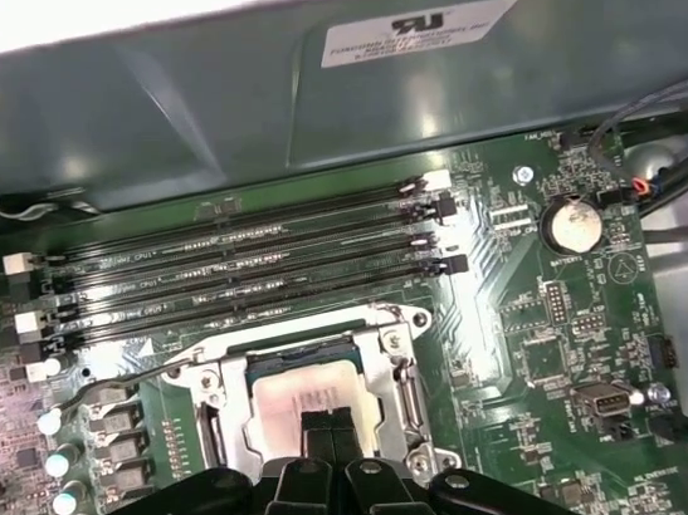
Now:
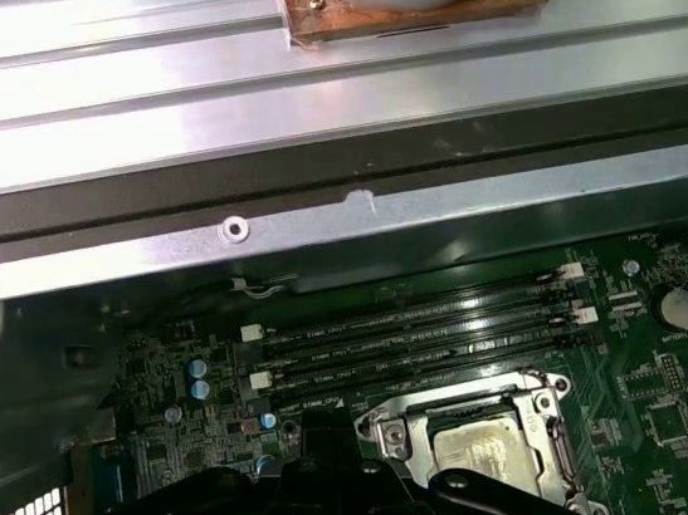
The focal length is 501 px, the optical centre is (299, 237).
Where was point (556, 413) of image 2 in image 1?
[407, 354]
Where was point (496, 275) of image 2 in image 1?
[350, 186]
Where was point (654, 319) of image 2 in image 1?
[544, 239]
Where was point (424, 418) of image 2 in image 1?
[243, 361]
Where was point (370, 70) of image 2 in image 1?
out of view
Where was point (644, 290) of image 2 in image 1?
[537, 204]
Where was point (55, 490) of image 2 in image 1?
out of view
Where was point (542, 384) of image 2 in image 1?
[396, 320]
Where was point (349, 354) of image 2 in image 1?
[159, 286]
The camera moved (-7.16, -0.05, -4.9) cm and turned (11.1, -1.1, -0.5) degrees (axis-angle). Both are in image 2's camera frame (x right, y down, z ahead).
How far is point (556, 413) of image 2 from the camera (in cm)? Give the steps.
Same point in image 1: (407, 354)
Lens distortion: small
Without the rotation = (407, 354) rotated by (-11.1, 1.1, 0.5) degrees = (423, 465)
Disparity in x = 423 - 556 = -133 px
Pixels from centre = 423 - 299 = 124 px
Depth = (focal length × move right - pixels from centre × move ahead) / disparity = (501 × (-7.16) - 124 × (-4.9)) / (-133) = (-3587.16 - (-607.6)) / (-133) = -2979.56 / (-133) = 22.4 cm
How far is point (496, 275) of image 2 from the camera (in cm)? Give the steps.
Same point in image 1: (350, 186)
Lens distortion: small
Without the rotation = (350, 186) rotated by (-11.1, 1.1, 0.5) degrees = (360, 284)
Disparity in x = 360 - 496 = -136 px
Pixels from centre = 360 - 299 = 61 px
Depth = (focal length × move right - pixels from centre × move ahead) / disparity = (501 × (-7.16) - 61 × (-4.9)) / (-136) = (-3587.16 - (-298.9)) / (-136) = -3288.26 / (-136) = 24.2 cm
